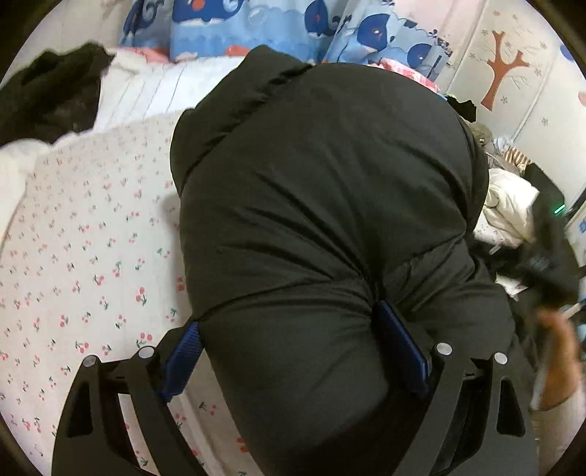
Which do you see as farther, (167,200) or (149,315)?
(167,200)

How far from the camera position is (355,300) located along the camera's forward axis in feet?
0.32

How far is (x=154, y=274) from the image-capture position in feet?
0.60

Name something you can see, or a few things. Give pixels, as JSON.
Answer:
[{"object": "black jacket", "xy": [322, 190]}]

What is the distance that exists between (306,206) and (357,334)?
6.1 centimetres

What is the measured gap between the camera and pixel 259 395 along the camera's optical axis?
0.07 metres

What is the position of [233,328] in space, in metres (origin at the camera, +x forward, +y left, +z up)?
(0.087, 0.025, -0.035)

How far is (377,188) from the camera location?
4.16 inches

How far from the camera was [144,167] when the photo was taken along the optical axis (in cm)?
26.3

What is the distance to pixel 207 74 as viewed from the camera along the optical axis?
0.48 m

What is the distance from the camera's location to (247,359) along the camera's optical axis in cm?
8.2

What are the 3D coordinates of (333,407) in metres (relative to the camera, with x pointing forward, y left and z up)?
(0.066, -0.014, -0.060)

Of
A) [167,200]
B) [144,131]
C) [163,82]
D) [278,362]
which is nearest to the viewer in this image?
[278,362]

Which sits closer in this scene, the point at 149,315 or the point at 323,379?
the point at 323,379

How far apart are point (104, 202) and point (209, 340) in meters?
0.26

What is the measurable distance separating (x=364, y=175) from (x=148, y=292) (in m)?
0.20

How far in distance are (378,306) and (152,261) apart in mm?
199

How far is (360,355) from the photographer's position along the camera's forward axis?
0.08m
